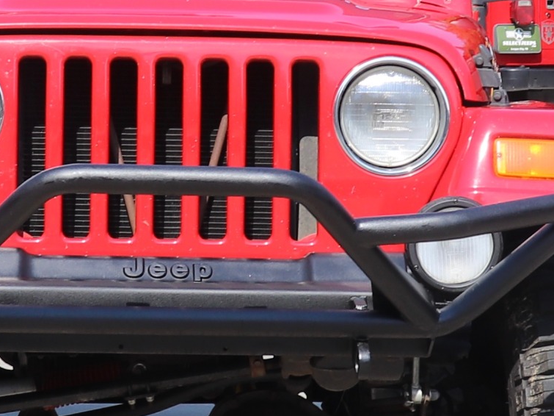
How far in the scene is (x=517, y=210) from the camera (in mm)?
3189

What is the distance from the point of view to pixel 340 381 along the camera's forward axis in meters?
3.57

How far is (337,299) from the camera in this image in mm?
3310

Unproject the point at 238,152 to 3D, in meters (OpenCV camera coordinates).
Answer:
(-0.08, -0.12, 3.45)

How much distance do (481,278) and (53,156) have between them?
0.94 meters

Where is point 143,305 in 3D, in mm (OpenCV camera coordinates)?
(-270, 197, 3252)

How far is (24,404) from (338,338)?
75cm

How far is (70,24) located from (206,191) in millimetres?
652

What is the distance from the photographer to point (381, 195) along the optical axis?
140 inches

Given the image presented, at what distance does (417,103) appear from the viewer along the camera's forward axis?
3.56 metres

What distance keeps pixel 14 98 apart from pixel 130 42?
278 mm

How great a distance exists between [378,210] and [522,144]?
339mm

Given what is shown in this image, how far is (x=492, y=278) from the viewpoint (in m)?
3.23

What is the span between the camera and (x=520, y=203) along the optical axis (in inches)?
127

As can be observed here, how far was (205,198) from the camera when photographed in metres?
3.53

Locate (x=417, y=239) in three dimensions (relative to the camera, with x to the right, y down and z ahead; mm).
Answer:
(271, 62, 3127)

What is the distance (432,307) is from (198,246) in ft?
1.84

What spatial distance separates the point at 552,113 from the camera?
3.55 meters
